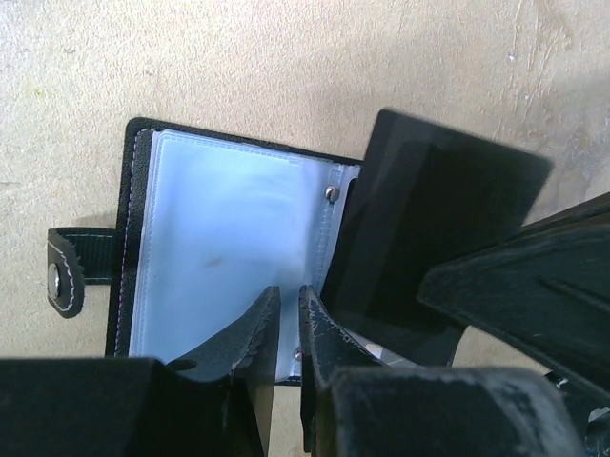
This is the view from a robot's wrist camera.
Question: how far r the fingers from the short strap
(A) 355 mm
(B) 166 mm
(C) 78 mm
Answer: (C) 78 mm

